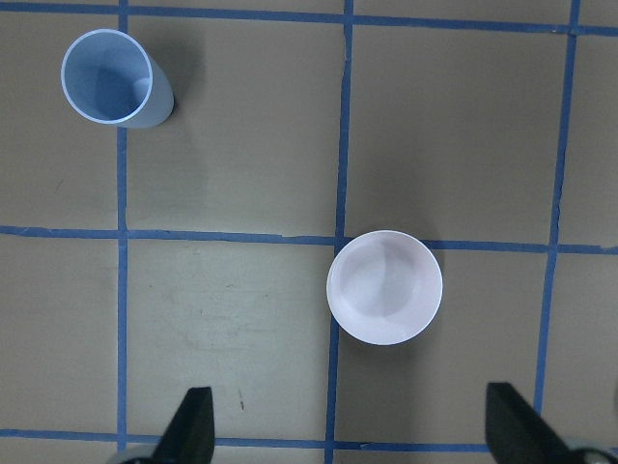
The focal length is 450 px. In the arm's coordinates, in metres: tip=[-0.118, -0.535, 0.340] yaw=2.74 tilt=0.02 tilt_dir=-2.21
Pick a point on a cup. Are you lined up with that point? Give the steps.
Cup: at (114, 84)
Where the gripper would land: (321, 259)
Gap right in the picture: about -0.216 m
Gap up in the picture: about 0.191 m
Picture right, in the arm's axes = (cos(yaw), sin(yaw)) = (cos(2.74), sin(2.74)) = (-0.920, 0.391)
Picture up, in the arm's axes = (-sin(yaw), cos(yaw)) = (-0.391, -0.920)
Move = gap right * picture right + gap up * picture up = -0.216 * (-0.920, 0.391) + 0.191 * (-0.391, -0.920) = (0.124, -0.260) m
Target = tip + move = (-0.118, -0.535) + (0.124, -0.260) = (0.006, -0.795) m
Distance to move = sqrt(0.124^2 + (-0.260)^2) = 0.288 m
Lined up (within 0.02 m)? 0.288 >= 0.02, so no
